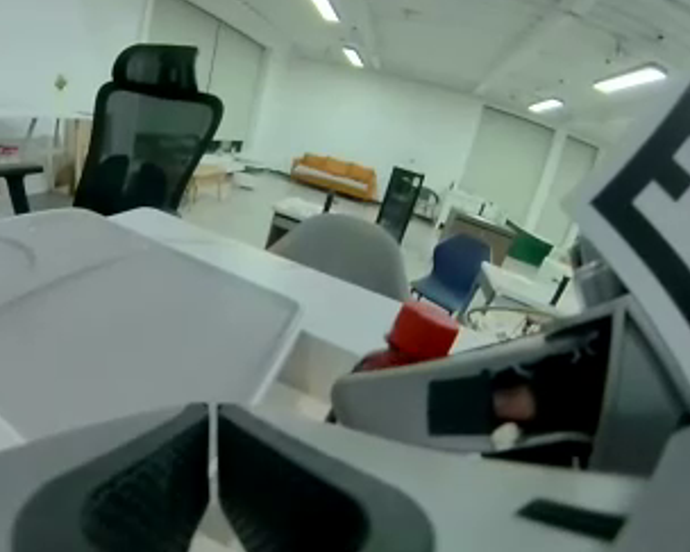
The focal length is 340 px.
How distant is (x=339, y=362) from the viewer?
10.52 inches

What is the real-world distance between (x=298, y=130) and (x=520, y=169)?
3835mm

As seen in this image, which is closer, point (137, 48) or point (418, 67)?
point (137, 48)

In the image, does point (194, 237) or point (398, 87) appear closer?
point (194, 237)

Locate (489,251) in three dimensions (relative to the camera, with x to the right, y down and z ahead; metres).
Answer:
(0.995, -0.157, 2.462)

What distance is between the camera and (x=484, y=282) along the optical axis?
1.961 m

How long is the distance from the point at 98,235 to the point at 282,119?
598.4cm

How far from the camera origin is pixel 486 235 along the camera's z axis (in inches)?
157.92

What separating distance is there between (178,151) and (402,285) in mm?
735

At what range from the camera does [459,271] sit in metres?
2.493

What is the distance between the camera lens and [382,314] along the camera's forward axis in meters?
0.477

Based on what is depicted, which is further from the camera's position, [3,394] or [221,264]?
[221,264]

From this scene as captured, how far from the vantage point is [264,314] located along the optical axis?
0.243m

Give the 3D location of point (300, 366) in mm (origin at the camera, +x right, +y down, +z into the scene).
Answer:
(-32, 71, 268)

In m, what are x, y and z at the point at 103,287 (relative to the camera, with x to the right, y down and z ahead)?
(-0.154, 0.011, 0.185)

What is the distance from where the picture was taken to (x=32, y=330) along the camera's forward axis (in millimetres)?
129

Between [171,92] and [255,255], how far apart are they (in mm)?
761

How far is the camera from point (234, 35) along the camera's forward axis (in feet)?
13.656

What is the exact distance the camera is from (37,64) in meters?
1.577

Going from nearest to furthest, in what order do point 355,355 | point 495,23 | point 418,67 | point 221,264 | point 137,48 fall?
1. point 355,355
2. point 221,264
3. point 137,48
4. point 495,23
5. point 418,67

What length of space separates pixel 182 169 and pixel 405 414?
0.979 m

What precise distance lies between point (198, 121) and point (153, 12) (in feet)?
10.567

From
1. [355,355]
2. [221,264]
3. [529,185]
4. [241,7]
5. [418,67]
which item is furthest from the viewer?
[529,185]
